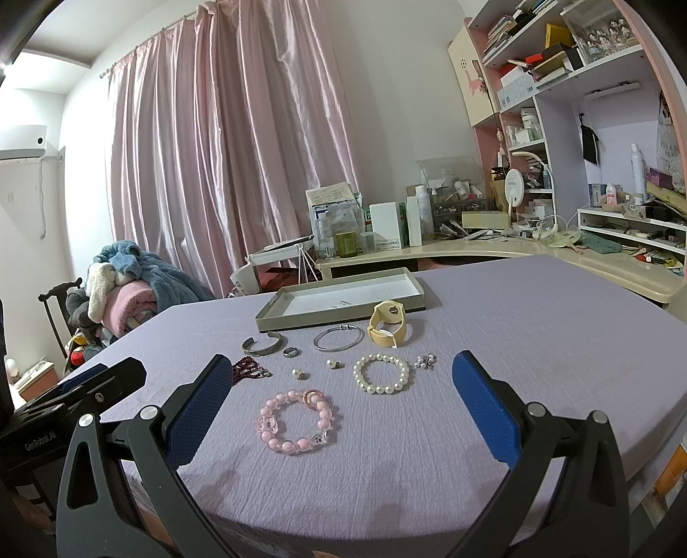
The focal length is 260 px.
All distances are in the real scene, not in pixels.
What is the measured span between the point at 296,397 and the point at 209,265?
1298 millimetres

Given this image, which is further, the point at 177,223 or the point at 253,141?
the point at 177,223

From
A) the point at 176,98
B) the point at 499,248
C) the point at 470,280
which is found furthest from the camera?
the point at 176,98

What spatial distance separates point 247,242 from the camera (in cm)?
129.0

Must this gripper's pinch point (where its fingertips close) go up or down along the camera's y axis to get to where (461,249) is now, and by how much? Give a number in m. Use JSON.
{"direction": "up", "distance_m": 0.140}

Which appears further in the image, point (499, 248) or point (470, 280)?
point (499, 248)

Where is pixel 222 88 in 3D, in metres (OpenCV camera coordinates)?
(-0.667, -1.053, 1.068)

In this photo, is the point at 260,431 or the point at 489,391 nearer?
the point at 489,391

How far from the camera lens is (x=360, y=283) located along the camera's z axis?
0.611m

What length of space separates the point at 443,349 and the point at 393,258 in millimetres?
651

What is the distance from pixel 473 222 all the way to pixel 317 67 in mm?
1121

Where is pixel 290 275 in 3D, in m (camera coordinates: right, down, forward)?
(-0.223, -0.014, 1.114)

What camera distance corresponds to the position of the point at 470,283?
1.629ft

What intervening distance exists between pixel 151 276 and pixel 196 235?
0.374 metres

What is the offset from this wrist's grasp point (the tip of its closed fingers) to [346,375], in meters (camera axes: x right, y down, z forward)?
(0.003, 0.076, 0.167)

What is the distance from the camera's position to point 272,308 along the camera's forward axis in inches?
20.98

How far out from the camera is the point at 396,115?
3.900 ft

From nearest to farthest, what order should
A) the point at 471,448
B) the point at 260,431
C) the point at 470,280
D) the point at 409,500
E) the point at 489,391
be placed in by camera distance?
the point at 489,391 → the point at 409,500 → the point at 471,448 → the point at 260,431 → the point at 470,280

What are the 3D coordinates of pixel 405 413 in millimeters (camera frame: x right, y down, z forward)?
(57, 125, 218)

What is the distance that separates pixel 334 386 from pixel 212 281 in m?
1.307

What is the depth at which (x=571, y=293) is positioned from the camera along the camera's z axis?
34.0 centimetres

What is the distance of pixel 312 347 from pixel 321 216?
27.78 inches

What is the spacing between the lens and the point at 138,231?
1.309 m

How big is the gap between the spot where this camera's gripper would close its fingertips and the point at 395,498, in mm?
121

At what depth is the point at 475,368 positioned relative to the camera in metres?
0.087

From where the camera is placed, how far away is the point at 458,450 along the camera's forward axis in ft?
0.531

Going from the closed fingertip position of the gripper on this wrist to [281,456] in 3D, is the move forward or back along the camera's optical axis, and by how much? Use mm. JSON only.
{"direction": "forward", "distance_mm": 58}
